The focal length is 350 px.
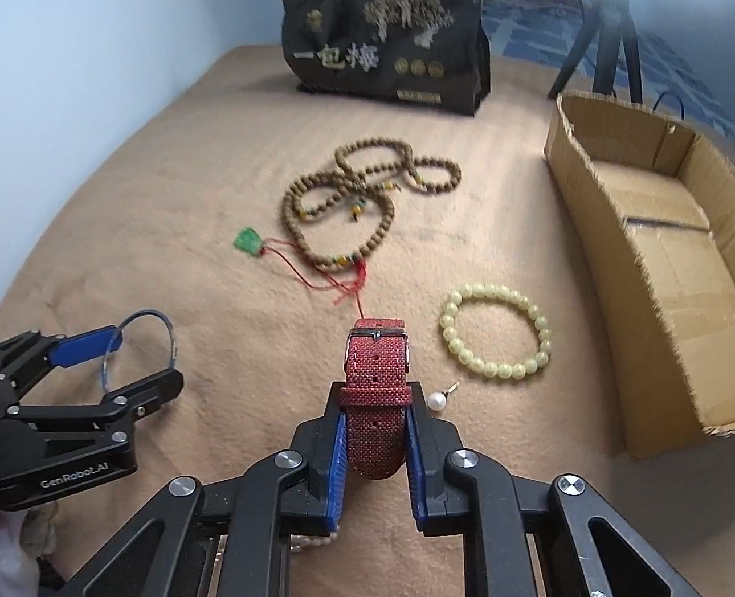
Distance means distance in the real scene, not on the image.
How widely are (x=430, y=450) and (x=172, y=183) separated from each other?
13.84 inches

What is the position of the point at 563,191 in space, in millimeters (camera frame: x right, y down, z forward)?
(144, -80, 222)

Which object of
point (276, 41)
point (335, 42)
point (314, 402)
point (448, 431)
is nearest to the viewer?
point (448, 431)

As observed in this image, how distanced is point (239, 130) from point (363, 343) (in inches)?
13.45

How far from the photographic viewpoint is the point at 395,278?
0.209 meters

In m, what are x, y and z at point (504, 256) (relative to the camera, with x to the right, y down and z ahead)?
(0.086, -0.027, 0.208)

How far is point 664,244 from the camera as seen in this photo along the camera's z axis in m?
0.190

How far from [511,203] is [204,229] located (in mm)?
238

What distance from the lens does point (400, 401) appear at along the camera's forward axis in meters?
0.098

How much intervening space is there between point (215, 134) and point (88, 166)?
0.241 meters

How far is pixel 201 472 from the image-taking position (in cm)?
16.0

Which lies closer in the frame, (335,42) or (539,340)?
(539,340)

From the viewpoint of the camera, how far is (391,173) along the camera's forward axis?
0.868 ft

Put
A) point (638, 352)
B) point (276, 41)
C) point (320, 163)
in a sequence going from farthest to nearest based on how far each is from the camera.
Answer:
1. point (276, 41)
2. point (320, 163)
3. point (638, 352)

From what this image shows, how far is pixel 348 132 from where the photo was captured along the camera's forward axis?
307 millimetres

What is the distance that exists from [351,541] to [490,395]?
0.099 m

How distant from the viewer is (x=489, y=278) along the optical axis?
7.88 inches

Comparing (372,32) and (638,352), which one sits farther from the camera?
(372,32)

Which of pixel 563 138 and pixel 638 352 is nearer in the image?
pixel 638 352

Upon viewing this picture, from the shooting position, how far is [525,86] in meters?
0.343

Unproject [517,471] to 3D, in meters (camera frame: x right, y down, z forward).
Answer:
(0.071, 0.082, 0.141)

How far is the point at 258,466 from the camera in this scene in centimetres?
7.3

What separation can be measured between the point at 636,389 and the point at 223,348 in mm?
228
